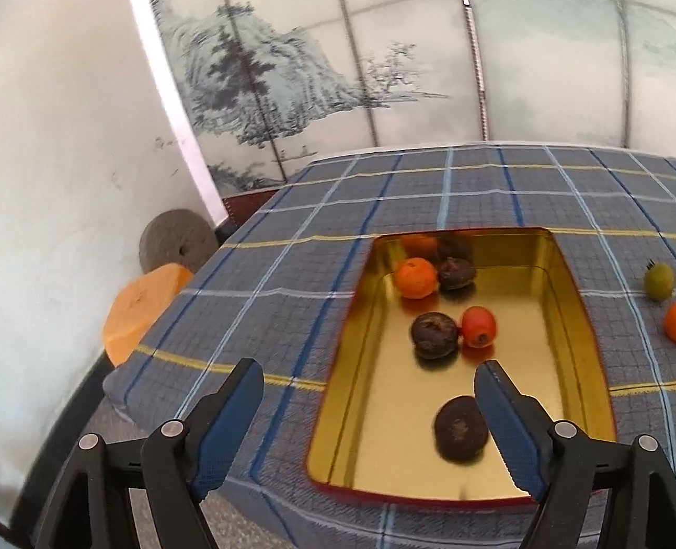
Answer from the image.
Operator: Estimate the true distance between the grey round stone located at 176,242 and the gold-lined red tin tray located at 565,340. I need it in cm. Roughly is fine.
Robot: 167
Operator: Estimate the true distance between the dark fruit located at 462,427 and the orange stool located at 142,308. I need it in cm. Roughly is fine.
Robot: 84
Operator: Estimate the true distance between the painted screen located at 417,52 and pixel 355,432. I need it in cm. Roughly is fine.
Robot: 109
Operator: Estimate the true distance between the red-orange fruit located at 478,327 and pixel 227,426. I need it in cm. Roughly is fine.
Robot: 20
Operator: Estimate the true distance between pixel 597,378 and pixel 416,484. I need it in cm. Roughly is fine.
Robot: 13
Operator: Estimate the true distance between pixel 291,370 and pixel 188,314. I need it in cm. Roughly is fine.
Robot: 20
